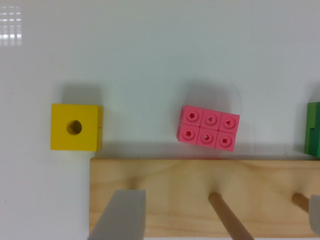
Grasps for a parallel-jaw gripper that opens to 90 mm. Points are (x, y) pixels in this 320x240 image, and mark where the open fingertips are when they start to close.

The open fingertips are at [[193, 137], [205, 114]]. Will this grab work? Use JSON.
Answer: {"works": false, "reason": "too_narrow"}

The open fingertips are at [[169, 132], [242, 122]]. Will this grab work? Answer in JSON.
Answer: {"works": true}

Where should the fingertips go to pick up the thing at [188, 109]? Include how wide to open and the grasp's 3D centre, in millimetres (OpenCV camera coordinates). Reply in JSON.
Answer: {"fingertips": [[199, 153], [210, 100]], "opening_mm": 62, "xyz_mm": [51, 9, 349]}

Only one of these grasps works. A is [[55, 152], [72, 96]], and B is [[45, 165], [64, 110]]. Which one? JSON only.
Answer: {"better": "A", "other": "finger_hits_object"}

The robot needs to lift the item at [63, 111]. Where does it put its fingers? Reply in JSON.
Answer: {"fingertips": [[47, 125], [112, 127]]}

